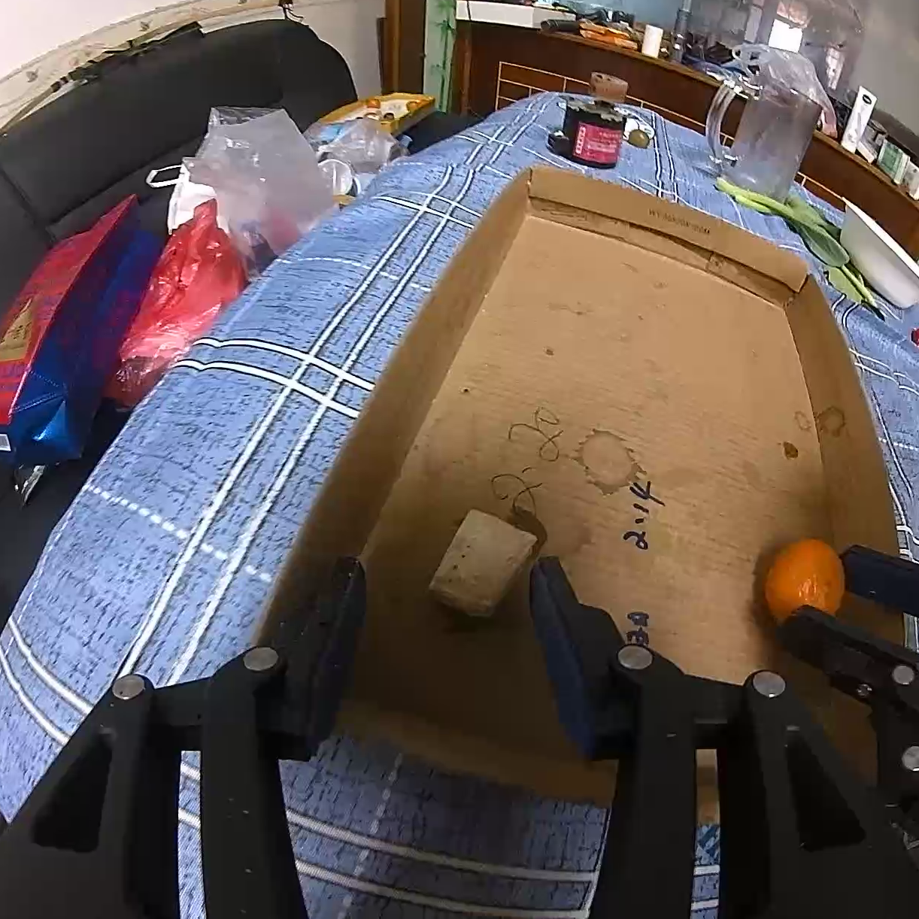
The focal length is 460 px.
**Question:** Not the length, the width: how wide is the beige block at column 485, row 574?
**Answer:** 2.1 centimetres

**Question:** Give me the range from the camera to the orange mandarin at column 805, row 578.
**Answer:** 12.1 centimetres

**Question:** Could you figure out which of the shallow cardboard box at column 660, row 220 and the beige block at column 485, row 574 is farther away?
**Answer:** the shallow cardboard box

